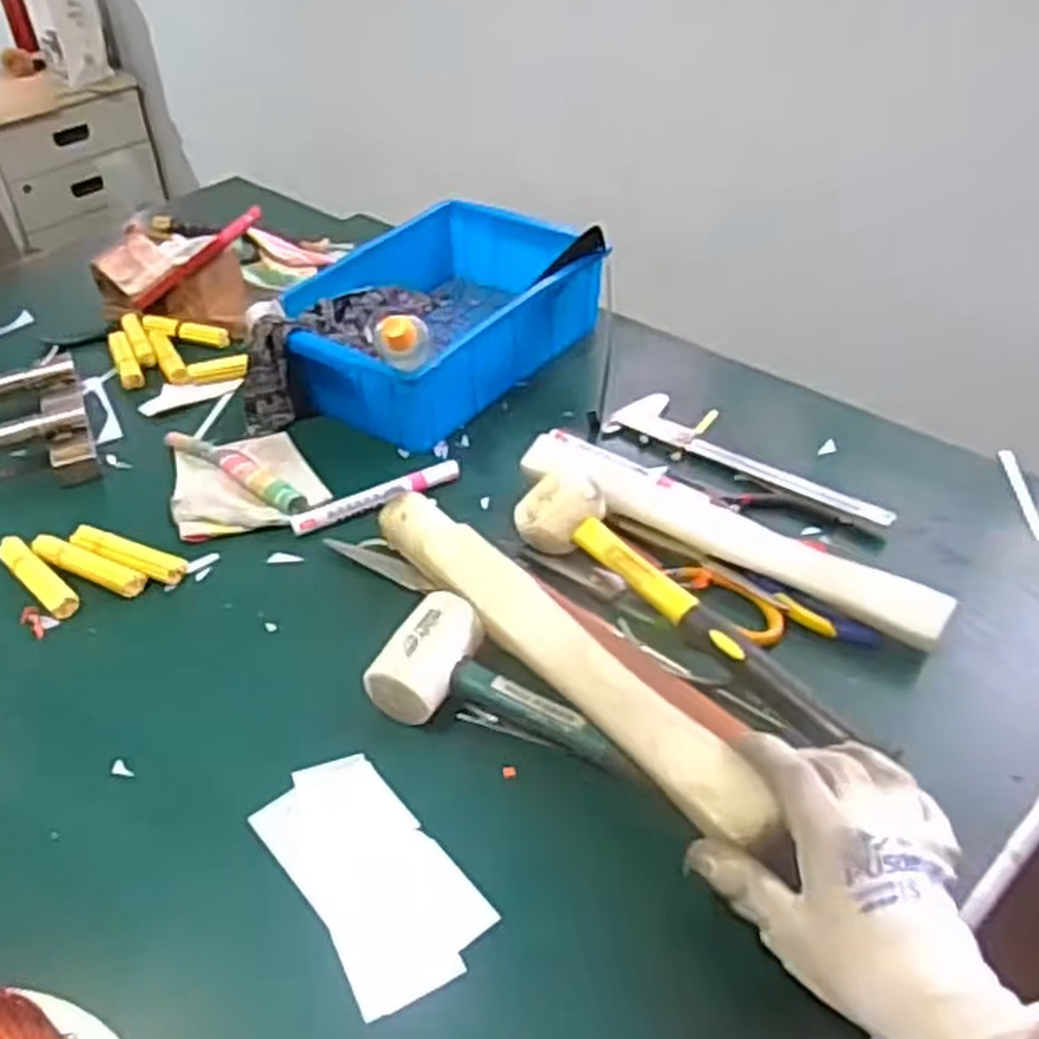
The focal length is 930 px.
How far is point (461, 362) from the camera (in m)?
0.831
